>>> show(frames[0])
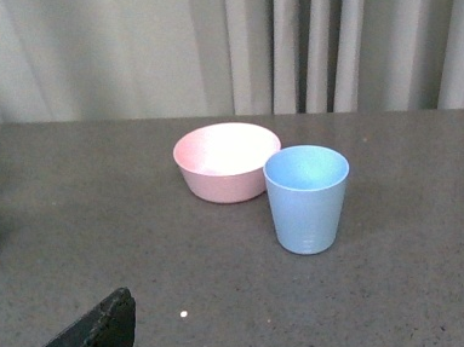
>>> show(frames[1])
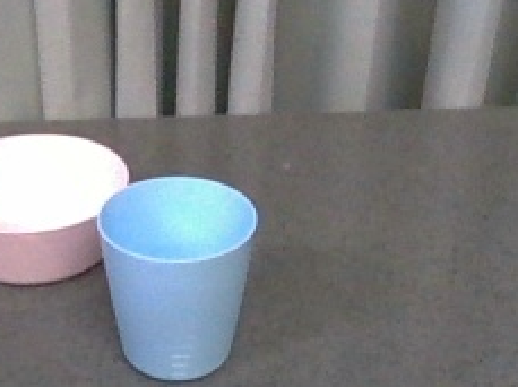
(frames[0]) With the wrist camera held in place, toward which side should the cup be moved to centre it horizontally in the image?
left
